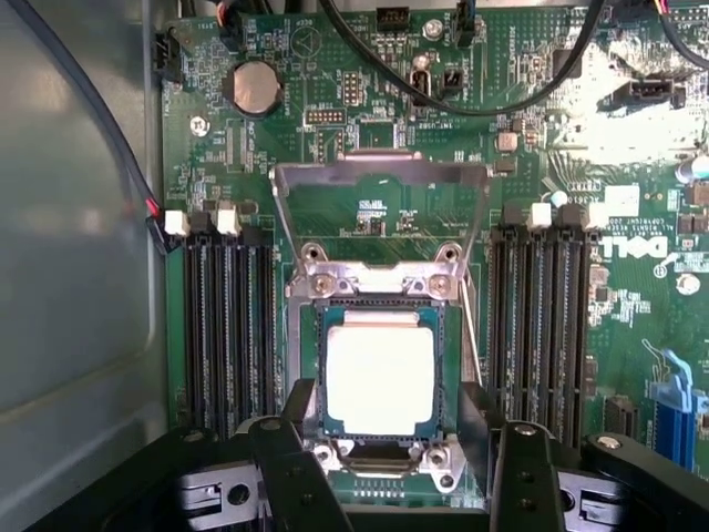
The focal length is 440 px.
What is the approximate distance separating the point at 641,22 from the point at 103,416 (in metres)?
0.248

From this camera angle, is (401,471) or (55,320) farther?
(401,471)

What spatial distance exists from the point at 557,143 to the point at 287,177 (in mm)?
113

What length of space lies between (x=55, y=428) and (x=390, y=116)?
0.158m

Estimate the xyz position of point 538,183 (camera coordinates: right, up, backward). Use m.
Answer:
(0.074, 0.035, -0.173)

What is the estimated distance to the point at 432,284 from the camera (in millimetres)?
172

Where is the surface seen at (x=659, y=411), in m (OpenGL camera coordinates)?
(0.124, -0.057, -0.174)

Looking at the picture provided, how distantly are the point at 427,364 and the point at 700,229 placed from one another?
120mm

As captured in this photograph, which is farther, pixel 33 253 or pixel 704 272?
pixel 704 272

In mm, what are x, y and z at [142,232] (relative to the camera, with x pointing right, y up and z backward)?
(-85, 16, -174)

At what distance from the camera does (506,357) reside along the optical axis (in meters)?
0.176

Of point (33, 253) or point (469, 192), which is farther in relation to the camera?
point (469, 192)

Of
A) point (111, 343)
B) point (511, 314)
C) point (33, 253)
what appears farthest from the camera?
point (511, 314)

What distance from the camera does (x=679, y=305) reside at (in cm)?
17.3

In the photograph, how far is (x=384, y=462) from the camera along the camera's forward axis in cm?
17.9

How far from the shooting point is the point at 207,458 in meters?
0.095

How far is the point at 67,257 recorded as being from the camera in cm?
13.2

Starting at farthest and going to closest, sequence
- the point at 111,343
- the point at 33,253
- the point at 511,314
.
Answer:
the point at 511,314 > the point at 111,343 > the point at 33,253

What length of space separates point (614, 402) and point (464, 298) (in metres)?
0.073

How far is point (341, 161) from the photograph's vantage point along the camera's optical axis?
4.59 inches

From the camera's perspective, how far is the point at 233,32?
0.167m

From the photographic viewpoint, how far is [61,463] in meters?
0.132

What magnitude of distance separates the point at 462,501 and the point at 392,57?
0.186m
